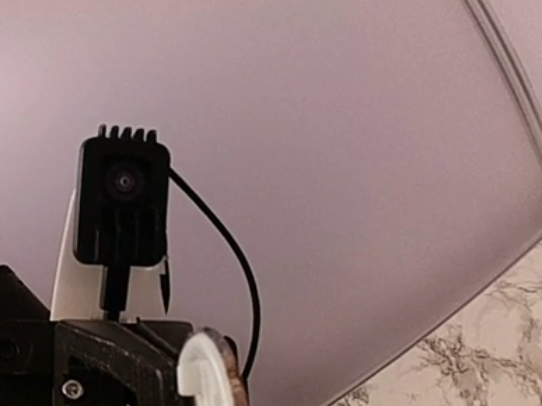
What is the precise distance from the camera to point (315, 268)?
0.676 m

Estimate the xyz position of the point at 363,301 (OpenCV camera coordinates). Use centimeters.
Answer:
(13.8, 14.4, 69.7)

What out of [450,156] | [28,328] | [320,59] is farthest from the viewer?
[450,156]

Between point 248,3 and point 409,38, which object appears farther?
point 409,38

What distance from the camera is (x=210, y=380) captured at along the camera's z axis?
8.0 cm

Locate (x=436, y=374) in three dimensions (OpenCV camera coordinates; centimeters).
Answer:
(21.3, 21.1, 56.0)

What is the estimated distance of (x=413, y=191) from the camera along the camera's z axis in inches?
27.48

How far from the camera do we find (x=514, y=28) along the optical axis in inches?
25.97

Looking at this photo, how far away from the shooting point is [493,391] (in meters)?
0.477

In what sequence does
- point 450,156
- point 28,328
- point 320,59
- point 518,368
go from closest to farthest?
point 28,328 → point 518,368 → point 320,59 → point 450,156

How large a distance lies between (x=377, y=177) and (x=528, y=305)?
27.7cm

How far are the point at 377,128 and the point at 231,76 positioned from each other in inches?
8.56

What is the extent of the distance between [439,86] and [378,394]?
45.2 centimetres

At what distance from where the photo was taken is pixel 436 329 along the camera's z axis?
0.643 meters

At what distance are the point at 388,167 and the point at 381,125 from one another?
2.40 inches

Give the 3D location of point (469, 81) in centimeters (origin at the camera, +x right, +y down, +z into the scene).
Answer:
(31.3, -19.3, 70.4)

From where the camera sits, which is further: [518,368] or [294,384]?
[294,384]

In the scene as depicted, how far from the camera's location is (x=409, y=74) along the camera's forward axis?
68.1cm

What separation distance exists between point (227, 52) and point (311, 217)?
252mm

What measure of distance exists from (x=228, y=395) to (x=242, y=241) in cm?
57.9

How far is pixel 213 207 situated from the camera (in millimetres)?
639

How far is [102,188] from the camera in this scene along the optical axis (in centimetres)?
17.6
